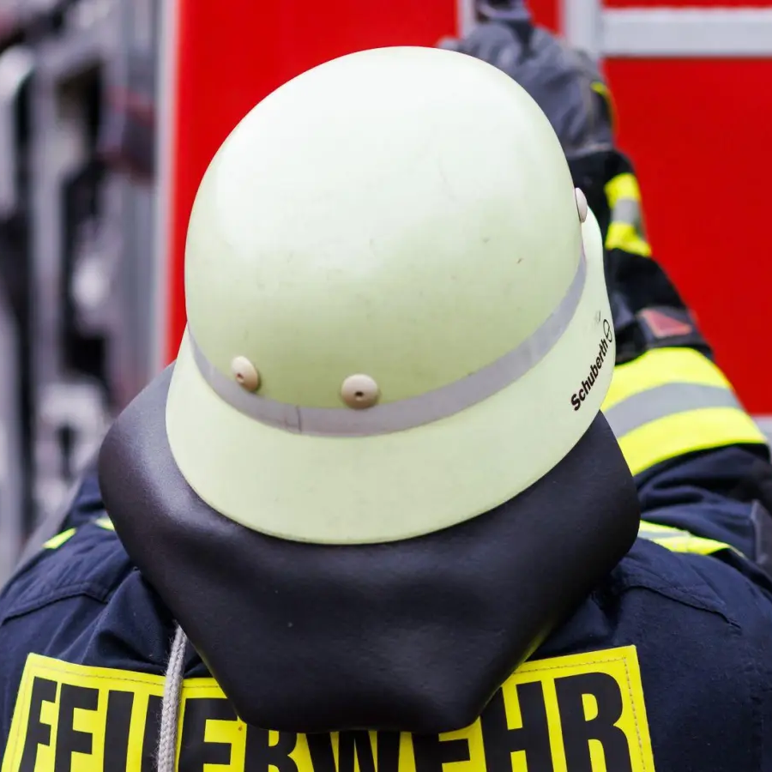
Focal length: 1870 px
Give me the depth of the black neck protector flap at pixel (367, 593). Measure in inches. I'd estimate 39.0 in.
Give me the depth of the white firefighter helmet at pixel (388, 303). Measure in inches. I'd estimate 38.7 in.
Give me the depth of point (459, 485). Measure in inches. I'd estimate 39.5 in.
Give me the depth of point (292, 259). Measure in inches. I'd estimate 39.1 in.
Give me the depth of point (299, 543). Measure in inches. I'd estimate 39.9 in.
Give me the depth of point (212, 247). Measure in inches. I'd estimate 40.9 in.
